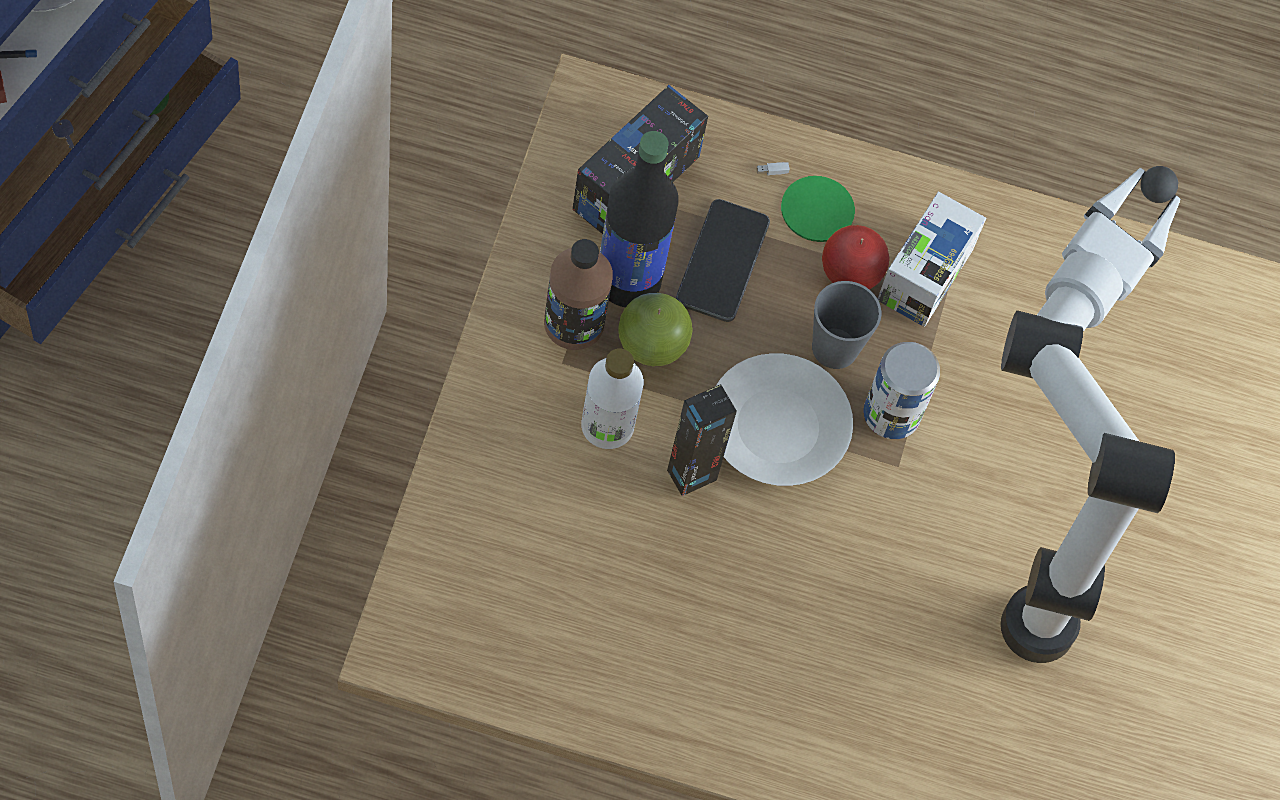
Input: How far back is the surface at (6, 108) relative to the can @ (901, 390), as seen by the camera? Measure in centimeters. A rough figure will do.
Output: 55
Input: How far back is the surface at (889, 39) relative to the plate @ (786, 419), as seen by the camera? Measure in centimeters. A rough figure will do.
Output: 123
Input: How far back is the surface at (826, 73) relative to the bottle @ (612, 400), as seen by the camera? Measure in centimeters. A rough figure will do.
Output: 133
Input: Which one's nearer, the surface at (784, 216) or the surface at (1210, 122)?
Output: surface at (784, 216)
